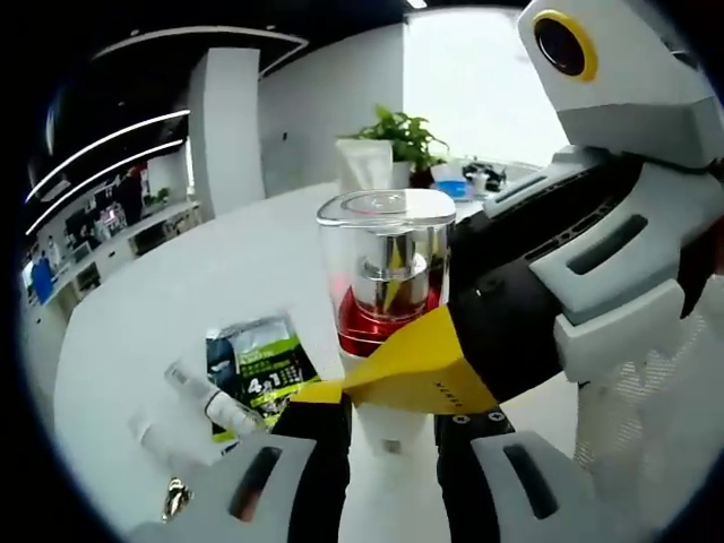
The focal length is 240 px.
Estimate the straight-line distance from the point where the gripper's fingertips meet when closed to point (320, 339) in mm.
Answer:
141

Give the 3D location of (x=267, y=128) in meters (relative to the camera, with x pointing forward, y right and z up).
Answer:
(2.585, -1.671, 2.121)

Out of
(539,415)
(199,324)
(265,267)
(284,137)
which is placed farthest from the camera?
(284,137)

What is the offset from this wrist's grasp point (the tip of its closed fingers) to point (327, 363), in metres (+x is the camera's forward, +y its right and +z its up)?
(0.094, -0.054, -0.032)

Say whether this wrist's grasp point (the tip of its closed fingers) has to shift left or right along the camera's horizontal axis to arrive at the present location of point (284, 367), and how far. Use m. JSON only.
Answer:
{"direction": "left", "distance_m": 0.097}

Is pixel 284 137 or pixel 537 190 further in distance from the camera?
pixel 284 137

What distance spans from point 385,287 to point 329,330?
214 mm

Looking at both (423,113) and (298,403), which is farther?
(423,113)

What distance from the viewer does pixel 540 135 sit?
154.9cm

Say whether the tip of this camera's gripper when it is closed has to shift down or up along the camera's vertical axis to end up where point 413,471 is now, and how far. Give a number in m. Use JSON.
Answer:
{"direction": "down", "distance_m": 0.085}

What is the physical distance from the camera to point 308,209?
2.457ft

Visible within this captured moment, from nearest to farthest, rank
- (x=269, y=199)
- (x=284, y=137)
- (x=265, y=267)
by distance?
(x=265, y=267) → (x=269, y=199) → (x=284, y=137)

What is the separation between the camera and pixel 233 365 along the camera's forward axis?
201 mm

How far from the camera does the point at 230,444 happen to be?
12.9cm

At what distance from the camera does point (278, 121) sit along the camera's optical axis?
8.202 feet

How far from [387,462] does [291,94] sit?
11.687 ft

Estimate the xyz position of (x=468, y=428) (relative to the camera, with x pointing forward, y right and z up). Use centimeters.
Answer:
(6.9, 2.9, -5.3)

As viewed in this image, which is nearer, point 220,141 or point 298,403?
point 298,403

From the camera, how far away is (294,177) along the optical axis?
9.450 ft

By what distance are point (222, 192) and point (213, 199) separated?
134 millimetres

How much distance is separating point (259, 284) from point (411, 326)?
1.153 feet

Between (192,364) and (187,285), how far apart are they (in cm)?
24.0

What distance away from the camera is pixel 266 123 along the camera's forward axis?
255.7cm

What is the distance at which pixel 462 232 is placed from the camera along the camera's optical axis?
0.098 m

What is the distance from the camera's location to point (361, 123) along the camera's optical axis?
2.229m

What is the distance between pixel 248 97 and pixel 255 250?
8.794ft

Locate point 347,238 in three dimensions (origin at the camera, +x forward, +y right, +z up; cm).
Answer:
(5.8, -0.9, 1.0)
